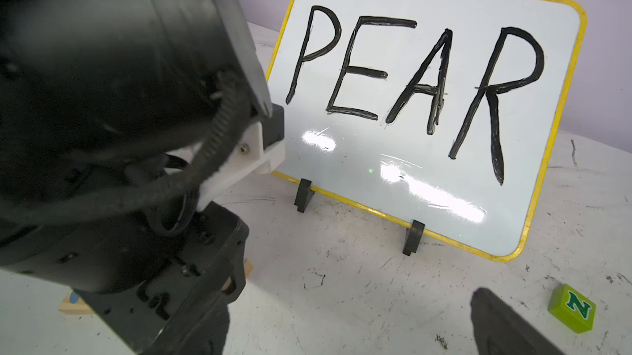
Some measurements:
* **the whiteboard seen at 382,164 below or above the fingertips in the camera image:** above
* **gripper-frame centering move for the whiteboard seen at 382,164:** 41 mm to the right, then 55 mm down
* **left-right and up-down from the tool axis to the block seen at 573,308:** 225 mm to the right, then 152 mm down
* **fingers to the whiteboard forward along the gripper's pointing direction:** 209 mm
